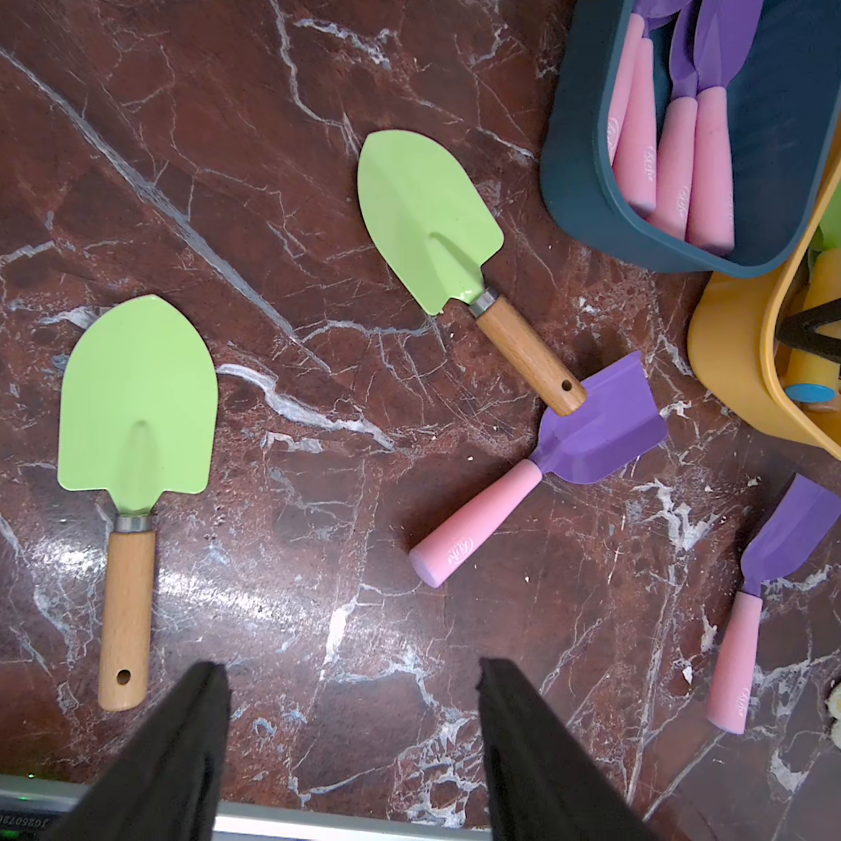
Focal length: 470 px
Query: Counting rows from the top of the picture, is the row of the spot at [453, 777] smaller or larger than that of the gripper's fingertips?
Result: larger
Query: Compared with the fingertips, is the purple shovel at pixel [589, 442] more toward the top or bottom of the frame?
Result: top
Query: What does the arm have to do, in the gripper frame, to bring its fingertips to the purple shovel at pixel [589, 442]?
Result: 167 mm to the right, 75 mm down, 224 mm forward
